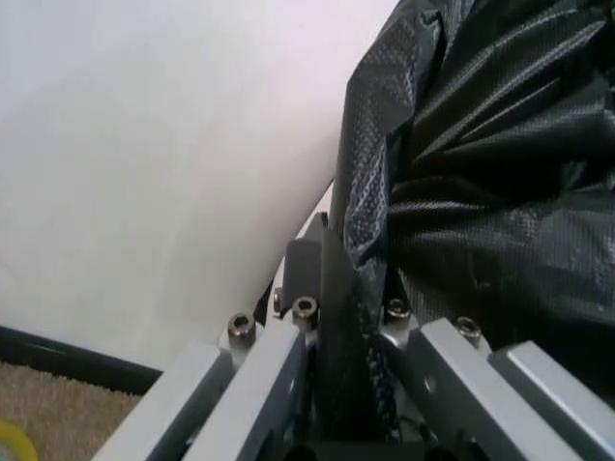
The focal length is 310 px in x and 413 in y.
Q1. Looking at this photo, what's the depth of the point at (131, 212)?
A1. The camera is 328 mm from the point at (131, 212).

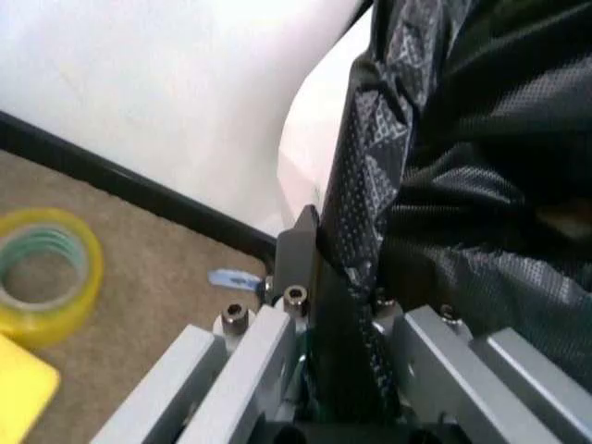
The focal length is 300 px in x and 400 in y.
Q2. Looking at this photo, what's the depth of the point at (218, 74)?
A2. The camera is 364 mm from the point at (218, 74).

